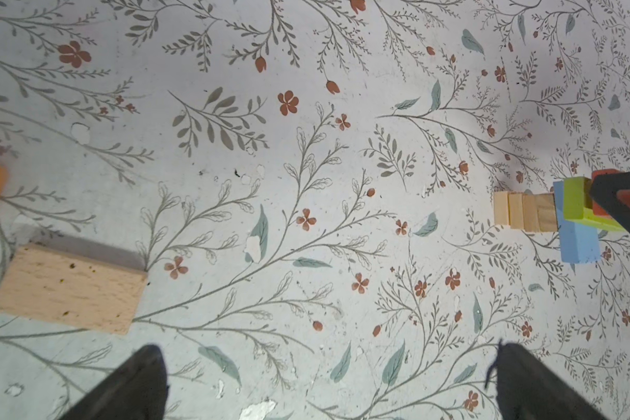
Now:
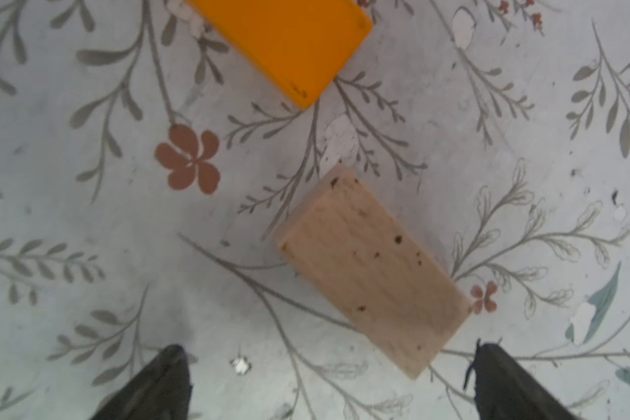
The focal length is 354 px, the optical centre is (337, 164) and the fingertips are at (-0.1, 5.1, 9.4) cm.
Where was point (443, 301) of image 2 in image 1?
[121, 283]
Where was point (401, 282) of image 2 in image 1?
[87, 287]
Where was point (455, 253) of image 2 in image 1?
[142, 253]
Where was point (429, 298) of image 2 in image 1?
[111, 286]
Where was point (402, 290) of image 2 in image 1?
[89, 290]
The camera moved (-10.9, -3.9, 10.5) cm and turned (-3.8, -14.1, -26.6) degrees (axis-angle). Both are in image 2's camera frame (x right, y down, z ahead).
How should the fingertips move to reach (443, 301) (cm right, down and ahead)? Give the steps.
In image 1: (121, 283)
Lens distortion: small
Corrected for the turn = (121, 283) rotated by (3.8, 14.1, 26.6) degrees = (206, 169)
Shift in x = 206 − 443 = -237 px
Pixels from centre = 206 − 337 = -131 px
Depth = (focal length × move right − pixels from centre × move ahead) / shift = (354 × (-10.9) − (-131) × 10.5) / (-237) = (-3858.6 − (-1375.5)) / (-237) = -2483.1 / (-237) = 10.5 cm
Right of the camera ≈ 3.2 cm
Down from the camera ≈ 3.8 cm
Offset = (right, down, depth) − fingertips = (3.2, 3.8, 10.5) − (-0.1, 5.1, 9.4) = (3.3, -1.3, 1.1) cm
If I closed now, would that point be between the fingertips? maybe
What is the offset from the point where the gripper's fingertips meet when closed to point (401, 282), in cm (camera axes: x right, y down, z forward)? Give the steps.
In image 1: (87, 287)
Lens distortion: small
Corrected for the turn = (87, 287) rotated by (3.8, 14.1, 26.6) degrees = (181, 159)
Shift in x = 181 − 401 = -220 px
Pixels from centre = 181 − 337 = -156 px
Depth = (focal length × move right − pixels from centre × move ahead) / shift = (354 × (-10.9) − (-156) × 10.5) / (-220) = (-3858.6 − (-1638)) / (-220) = -2220.6 / (-220) = 10.1 cm
Right of the camera ≈ 1.8 cm
Down from the camera ≈ 3.2 cm
Offset = (right, down, depth) − fingertips = (1.8, 3.2, 10.1) − (-0.1, 5.1, 9.4) = (1.9, -1.9, 0.7) cm
If I closed now, would that point be between the fingertips? maybe
